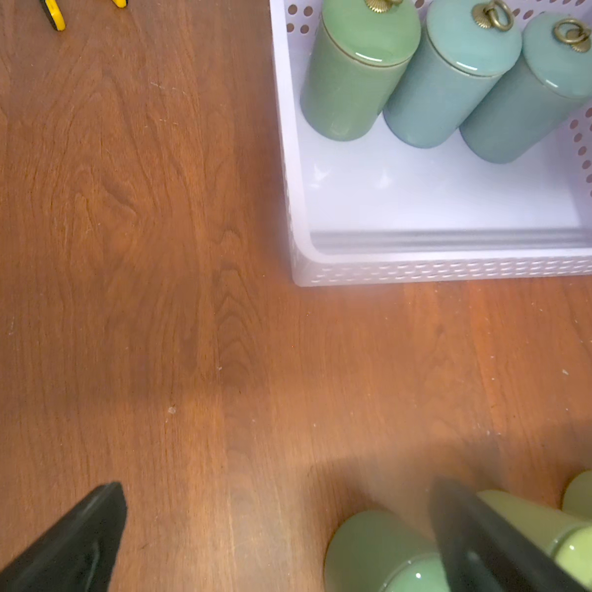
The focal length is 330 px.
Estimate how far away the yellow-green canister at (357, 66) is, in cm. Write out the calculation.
True size ≈ 7.4 cm
Edges: (311, 55), (400, 77)
Apparent size = sqrt((400 - 311)^2 + (77 - 55)^2) = 92 px
Depth = focal length * true size / apparent size = 330 * 7.4 / 92 = 26.5 cm
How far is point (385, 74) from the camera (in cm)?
25.4
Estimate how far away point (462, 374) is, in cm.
29.1
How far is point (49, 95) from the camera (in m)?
0.289
